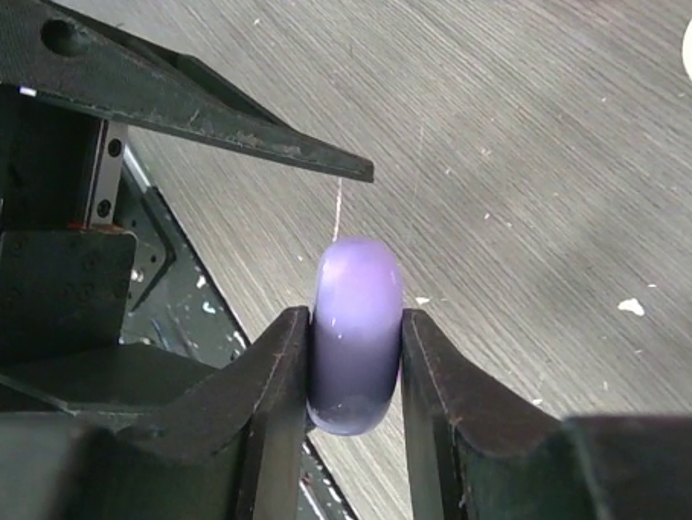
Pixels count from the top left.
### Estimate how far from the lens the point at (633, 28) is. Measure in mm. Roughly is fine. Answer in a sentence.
The picture puts the point at (633, 28) at a depth of 269 millimeters.

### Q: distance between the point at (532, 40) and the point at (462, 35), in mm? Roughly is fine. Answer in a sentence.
The point at (532, 40) and the point at (462, 35) sit about 41 millimeters from each other.

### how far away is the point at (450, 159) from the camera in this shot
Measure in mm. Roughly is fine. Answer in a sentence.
The point at (450, 159) lies at roughly 321 millimeters from the camera.

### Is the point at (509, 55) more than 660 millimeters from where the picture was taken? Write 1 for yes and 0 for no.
0

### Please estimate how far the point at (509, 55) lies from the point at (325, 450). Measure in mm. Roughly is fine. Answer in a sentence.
A string stretched from the point at (509, 55) to the point at (325, 450) would measure 246 millimeters.

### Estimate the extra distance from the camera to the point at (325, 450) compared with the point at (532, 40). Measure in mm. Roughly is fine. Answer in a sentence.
Relative to the camera, the point at (325, 450) is deeper than the point at (532, 40) by 61 millimeters.

